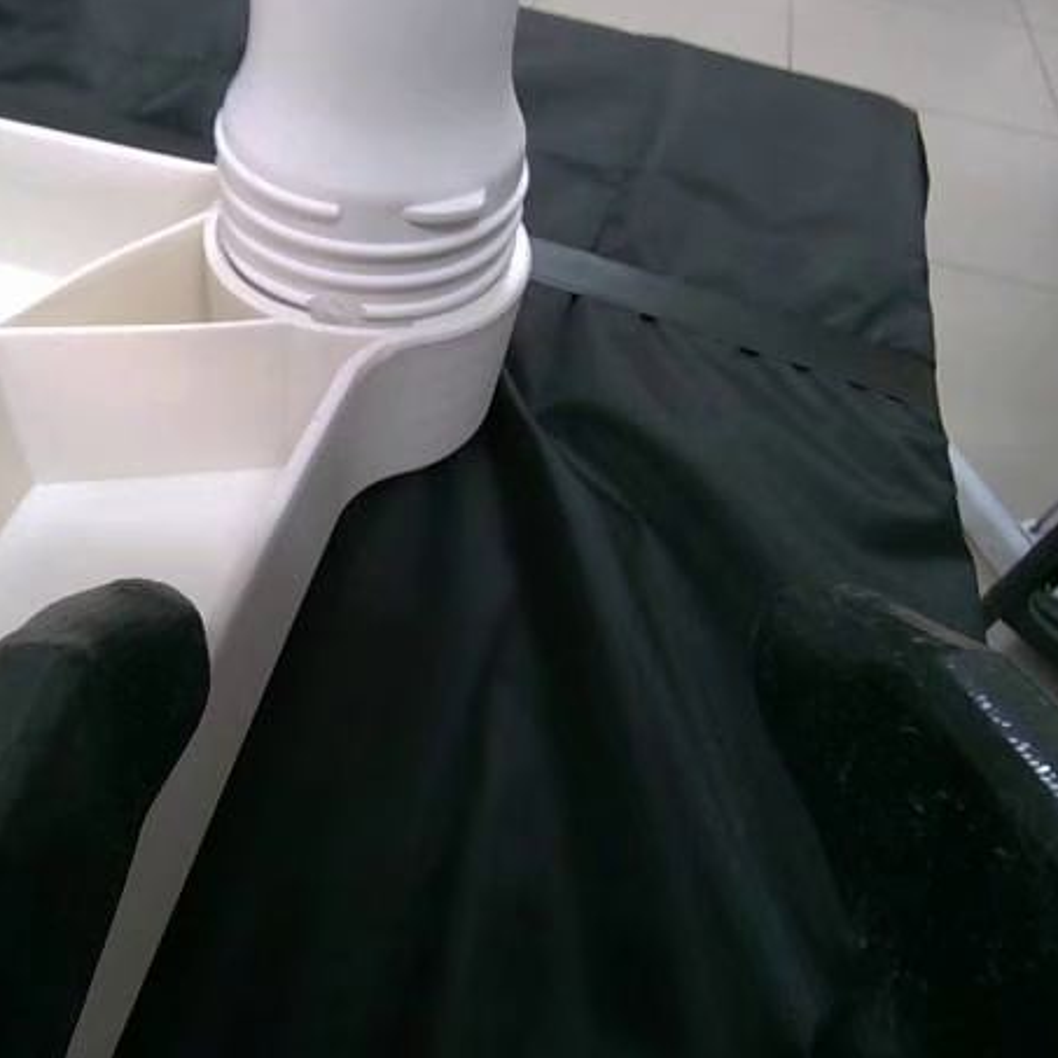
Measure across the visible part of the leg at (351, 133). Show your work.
Physical span ~ 6.4 cm
Edges: (216, 133), (524, 133)
Span in pixels = 524 - 216 = 308 px
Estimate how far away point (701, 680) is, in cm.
21.0
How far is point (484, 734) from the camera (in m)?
0.195
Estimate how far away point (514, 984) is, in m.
0.164
